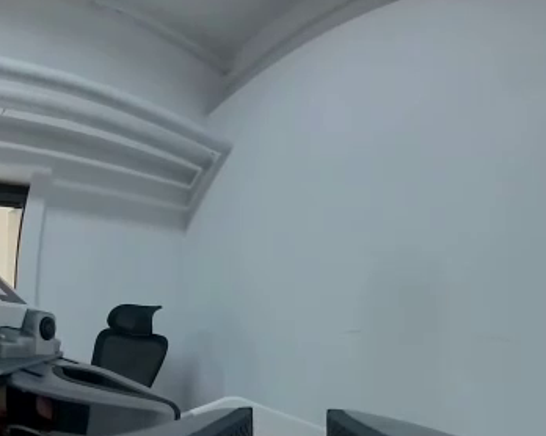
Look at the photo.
**Question:** How much distance separates the camera from the point at 113,261, in millimetres?
**Answer:** The point at 113,261 sits about 1278 millimeters away.

**Question:** Give the 3D distance separating the point at 231,283 and the point at 113,261. Measure in millimetres.
**Answer:** It comes to 746 millimeters.

**Question:** Does the point at 452,105 lie beyond 1100 millimeters of the camera? True or false?
**Answer:** false

**Question:** I need the depth offset of the point at 104,352 relative to the point at 501,247, please. Measure in millimetres.
**Answer:** Close to 436 millimeters.

**Question:** Can you tell how far the point at 231,283 is from the camera, in millimetres?
**Answer:** It's 1187 millimeters away.

**Question:** The point at 306,148: less than 2600 millimeters from camera? True or false?
**Answer:** true

**Question:** Work out how far the point at 104,352 is from the point at 452,105. Measure in millimetres.
**Answer:** Looks like 1764 millimeters.

